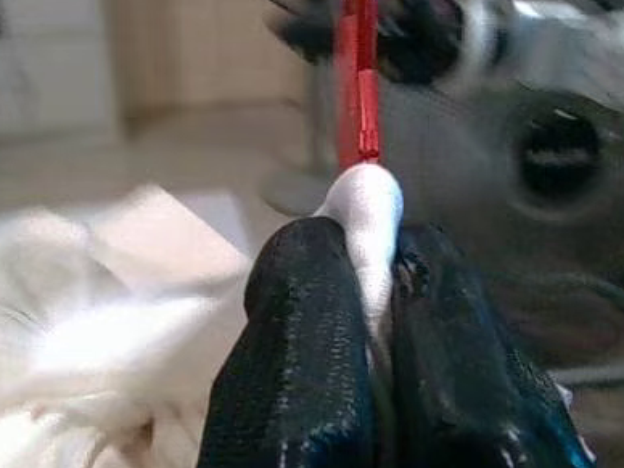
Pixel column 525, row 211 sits 30 inches from the camera.
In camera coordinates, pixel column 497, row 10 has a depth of 15 inches.
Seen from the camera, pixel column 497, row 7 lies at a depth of 15 inches.
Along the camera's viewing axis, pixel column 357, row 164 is 4 inches out.
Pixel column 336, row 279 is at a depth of 3 inches.
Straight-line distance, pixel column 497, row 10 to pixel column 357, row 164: 13 inches.
